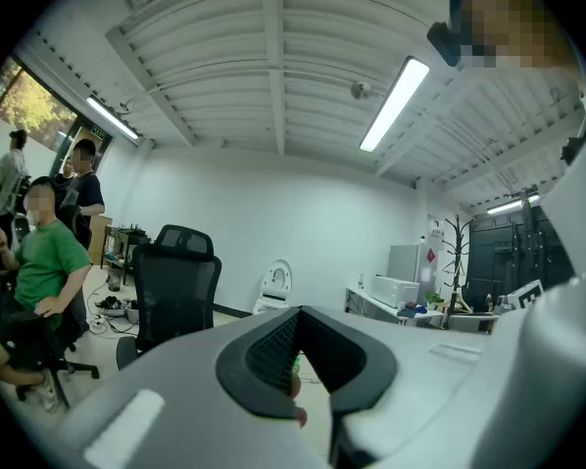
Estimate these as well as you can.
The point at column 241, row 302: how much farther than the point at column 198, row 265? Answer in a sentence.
The depth gap between the point at column 198, row 265 and the farther point at column 241, row 302 is 117 cm.
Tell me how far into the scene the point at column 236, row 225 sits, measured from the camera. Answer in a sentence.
The photo places the point at column 236, row 225 at a depth of 208 cm.
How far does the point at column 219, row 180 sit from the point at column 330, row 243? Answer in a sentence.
The vector from the point at column 330, row 243 to the point at column 219, row 180 has a length of 202 cm.
